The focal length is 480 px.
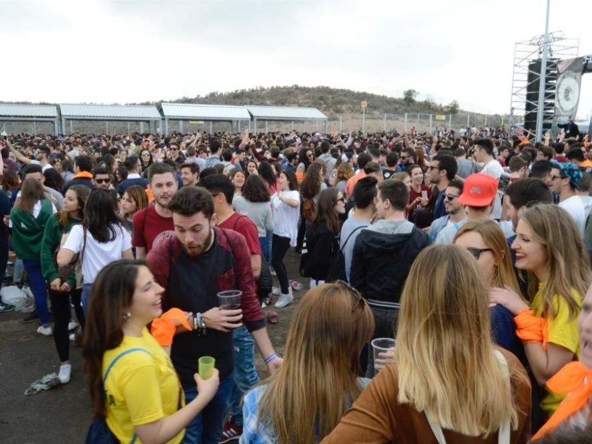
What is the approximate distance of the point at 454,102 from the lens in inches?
2650

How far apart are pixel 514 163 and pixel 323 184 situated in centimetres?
287

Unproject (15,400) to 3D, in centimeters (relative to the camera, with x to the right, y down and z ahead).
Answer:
(-273, 174, 477)

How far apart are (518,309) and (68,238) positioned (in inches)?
153

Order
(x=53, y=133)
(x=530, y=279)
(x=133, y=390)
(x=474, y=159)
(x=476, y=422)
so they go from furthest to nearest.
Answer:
(x=53, y=133)
(x=474, y=159)
(x=530, y=279)
(x=133, y=390)
(x=476, y=422)

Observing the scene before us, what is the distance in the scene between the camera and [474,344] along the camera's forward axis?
5.24ft

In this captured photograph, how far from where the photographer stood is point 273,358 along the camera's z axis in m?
2.84

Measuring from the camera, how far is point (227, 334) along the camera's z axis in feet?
10.1

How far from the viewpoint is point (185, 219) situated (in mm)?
2832

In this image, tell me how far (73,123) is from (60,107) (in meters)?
12.5

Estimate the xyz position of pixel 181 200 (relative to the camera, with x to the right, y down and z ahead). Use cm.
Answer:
(-67, -13, 285)

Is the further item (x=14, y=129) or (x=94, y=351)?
(x=14, y=129)

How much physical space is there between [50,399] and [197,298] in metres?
2.89

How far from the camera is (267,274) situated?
15.3ft

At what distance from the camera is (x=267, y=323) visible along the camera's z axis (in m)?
6.54

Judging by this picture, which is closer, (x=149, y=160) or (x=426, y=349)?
(x=426, y=349)

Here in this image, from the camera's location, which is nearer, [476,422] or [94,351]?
[476,422]

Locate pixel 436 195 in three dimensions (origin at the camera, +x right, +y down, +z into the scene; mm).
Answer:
(1906, -361, 6497)

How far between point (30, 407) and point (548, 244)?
15.4 ft

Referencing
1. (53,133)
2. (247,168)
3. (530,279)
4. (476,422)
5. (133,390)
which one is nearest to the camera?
(476,422)

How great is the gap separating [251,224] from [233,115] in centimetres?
3403

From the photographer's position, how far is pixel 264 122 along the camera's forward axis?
172ft

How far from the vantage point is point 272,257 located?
24.0 ft
